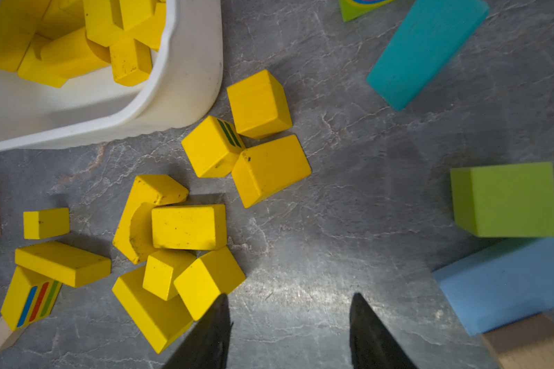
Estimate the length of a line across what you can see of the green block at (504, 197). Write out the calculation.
Real size: about 3.0 cm
Edge pixels: (502, 165), (507, 237)
Apparent size = sqrt((507 - 502)^2 + (237 - 165)^2) = 72 px
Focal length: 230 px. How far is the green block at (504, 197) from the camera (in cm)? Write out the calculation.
Depth = focal length * real size / apparent size = 230 * 3.0 / 72 = 9.6 cm
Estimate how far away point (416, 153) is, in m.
0.142
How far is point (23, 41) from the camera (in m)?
0.206
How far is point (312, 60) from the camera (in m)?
0.162
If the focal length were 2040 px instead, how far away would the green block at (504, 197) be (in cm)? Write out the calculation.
Depth = focal length * real size / apparent size = 2040 * 3.0 / 72 = 85.0 cm
